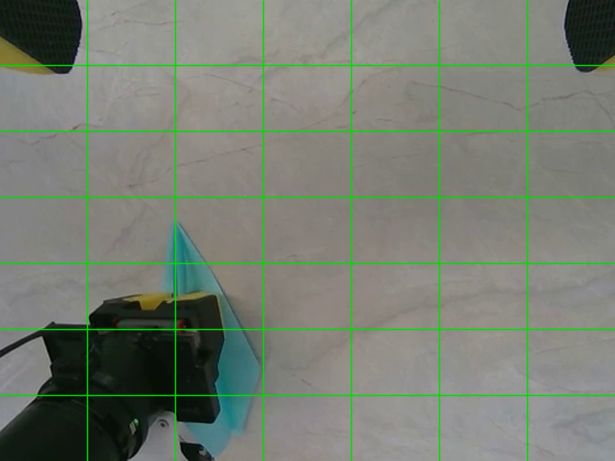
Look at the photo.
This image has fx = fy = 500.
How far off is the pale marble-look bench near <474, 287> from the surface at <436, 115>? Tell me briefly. Somewhere around 11.6 centimeters.
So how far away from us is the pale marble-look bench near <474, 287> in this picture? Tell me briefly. It's 32.1 centimeters away.
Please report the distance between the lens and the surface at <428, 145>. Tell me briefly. Roughly 28.9 centimeters from the viewpoint.
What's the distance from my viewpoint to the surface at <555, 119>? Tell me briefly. It's roughly 26.2 centimeters from the lens.
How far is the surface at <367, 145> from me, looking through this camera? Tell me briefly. 29.9 centimeters from the camera.
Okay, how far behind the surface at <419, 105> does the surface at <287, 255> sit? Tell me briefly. It's 7.2 centimeters deeper.
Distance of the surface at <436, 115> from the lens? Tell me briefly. It's 28.0 centimeters away.
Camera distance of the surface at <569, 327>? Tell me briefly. Around 31.4 centimeters.
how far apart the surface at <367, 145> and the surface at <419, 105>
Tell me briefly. roughly 3.9 centimeters
